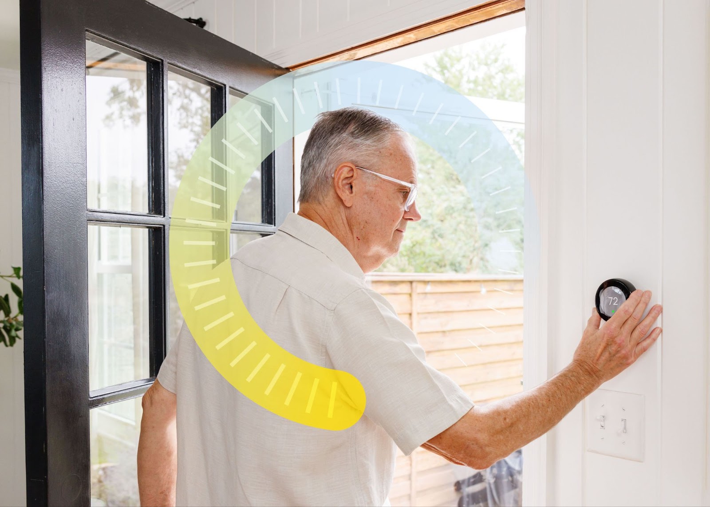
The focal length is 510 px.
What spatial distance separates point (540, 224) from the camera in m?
1.08

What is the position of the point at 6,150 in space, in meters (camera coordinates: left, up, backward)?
(0.91, 0.27, -1.33)

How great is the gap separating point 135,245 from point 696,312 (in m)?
1.20

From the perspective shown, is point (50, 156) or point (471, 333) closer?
point (50, 156)

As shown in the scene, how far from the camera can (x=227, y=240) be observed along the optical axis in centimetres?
144

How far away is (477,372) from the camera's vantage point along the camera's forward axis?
344cm

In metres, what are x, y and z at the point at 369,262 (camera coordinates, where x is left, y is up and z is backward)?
(-0.03, -0.02, -1.03)

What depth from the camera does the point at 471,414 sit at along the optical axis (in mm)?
731

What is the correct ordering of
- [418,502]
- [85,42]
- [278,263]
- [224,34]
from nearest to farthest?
[278,263], [85,42], [224,34], [418,502]

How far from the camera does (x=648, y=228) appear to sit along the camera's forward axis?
955mm

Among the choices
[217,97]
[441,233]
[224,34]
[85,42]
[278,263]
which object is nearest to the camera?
[278,263]

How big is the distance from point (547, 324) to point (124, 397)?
0.95m

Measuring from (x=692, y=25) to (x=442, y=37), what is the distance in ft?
1.97

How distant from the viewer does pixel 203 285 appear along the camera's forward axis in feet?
3.37

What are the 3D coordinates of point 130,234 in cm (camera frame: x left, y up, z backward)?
(55, 5, -124)

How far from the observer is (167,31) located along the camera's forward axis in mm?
1210

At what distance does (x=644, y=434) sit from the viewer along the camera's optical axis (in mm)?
953

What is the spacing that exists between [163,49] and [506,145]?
0.82 m

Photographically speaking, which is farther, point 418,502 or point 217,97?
point 418,502

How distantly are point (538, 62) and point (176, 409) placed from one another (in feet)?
3.38

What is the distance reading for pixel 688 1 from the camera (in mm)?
903

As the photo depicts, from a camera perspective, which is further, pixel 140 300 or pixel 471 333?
pixel 471 333

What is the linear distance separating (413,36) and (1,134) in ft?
3.61
